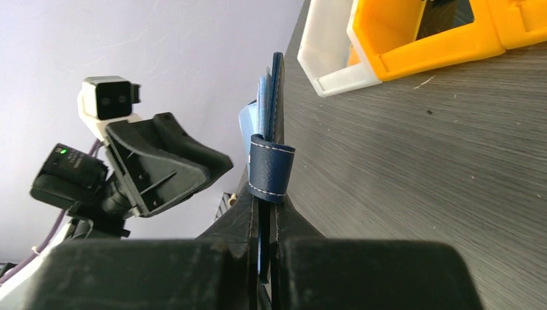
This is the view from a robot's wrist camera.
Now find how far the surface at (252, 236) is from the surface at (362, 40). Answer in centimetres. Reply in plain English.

A string stretched from the surface at (362, 40) to the surface at (252, 236) would measure 27.3 cm.

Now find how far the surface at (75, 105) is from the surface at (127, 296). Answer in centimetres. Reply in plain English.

A string stretched from the surface at (127, 296) to the surface at (75, 105) would measure 73.1 cm.

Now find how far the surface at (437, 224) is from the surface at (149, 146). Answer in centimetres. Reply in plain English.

A string stretched from the surface at (149, 146) to the surface at (437, 224) would measure 27.1 cm.

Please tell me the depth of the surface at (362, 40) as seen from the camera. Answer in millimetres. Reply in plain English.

Measured from the camera, the surface at (362, 40) is 295 mm away.

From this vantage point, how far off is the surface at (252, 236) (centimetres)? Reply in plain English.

The camera sees the surface at (252, 236) at a depth of 8.1 cm.

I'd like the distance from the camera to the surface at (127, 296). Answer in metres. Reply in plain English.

The estimated depth of the surface at (127, 296) from the camera is 0.030 m.

